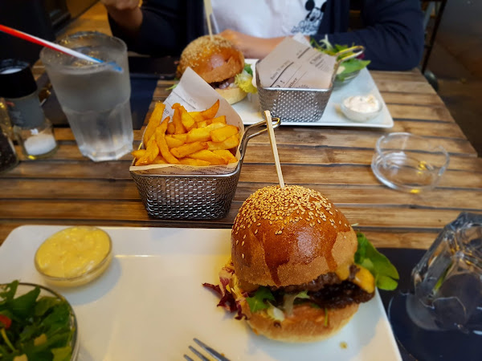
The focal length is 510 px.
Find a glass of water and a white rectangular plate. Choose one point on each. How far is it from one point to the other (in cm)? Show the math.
Glass of water: pixel (93, 94), depth ~ 55.6 cm
White rectangular plate: pixel (330, 109), depth ~ 67.6 cm
Gap in the image plane ~ 28.1 cm
Depth gap = 67.6 - 55.6 = 12.0 cm
Straight-line distance = sqrt(gap in the image plane**2 + depth gap**2) = sqrt(28.1**2 + 12.0**2) = 30.6 cm
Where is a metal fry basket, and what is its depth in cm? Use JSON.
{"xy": [193, 188], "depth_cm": 48.9}
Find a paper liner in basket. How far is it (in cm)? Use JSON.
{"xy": [195, 103], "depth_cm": 56.2}
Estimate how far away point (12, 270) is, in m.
0.467
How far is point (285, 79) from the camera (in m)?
0.624
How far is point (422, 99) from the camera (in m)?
0.719
